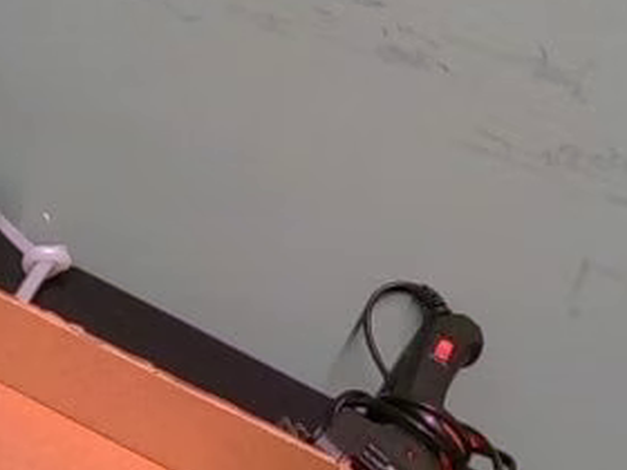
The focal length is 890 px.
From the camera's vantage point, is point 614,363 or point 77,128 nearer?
point 614,363

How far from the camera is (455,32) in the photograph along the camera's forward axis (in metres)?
0.37

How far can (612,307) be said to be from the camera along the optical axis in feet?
1.26

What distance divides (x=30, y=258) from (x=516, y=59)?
23.7 cm

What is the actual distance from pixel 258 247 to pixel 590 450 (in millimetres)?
185

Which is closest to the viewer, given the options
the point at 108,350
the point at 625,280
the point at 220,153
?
the point at 108,350

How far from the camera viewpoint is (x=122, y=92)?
1.402 ft

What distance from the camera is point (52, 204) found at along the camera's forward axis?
461 millimetres

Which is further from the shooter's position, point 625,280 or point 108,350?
point 625,280

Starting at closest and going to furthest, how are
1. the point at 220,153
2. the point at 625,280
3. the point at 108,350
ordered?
1. the point at 108,350
2. the point at 625,280
3. the point at 220,153

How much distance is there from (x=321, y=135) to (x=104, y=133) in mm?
113

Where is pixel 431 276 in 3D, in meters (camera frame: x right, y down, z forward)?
(0.054, 0.019, 0.407)

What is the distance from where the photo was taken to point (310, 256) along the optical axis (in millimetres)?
423

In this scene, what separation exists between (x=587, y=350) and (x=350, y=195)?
0.13 m

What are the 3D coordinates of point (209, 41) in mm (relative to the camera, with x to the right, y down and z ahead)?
(-47, -88, 405)

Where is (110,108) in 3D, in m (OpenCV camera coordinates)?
(-0.099, -0.061, 0.432)

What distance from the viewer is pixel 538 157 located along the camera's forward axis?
14.76 inches

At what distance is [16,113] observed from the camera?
0.45 meters

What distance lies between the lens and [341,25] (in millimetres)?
383

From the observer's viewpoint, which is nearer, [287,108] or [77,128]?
[287,108]

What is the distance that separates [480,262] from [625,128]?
85 mm

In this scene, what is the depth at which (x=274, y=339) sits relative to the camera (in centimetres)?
44.4

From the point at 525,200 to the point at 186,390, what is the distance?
0.541ft
